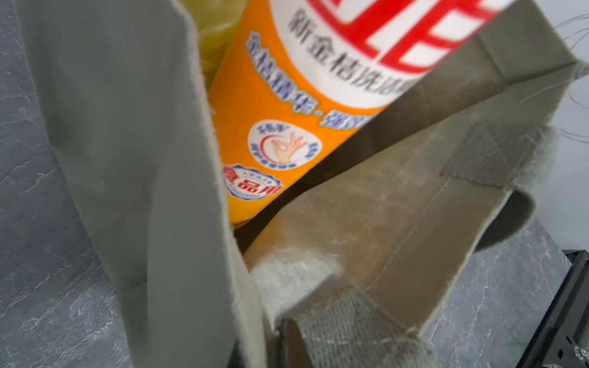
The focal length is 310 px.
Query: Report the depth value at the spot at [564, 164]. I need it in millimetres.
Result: 616
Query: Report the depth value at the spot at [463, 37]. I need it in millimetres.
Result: 68
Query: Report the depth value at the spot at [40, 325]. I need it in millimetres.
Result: 246
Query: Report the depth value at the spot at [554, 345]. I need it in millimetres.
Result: 491
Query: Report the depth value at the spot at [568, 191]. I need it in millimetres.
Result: 627
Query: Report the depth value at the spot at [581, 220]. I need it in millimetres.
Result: 629
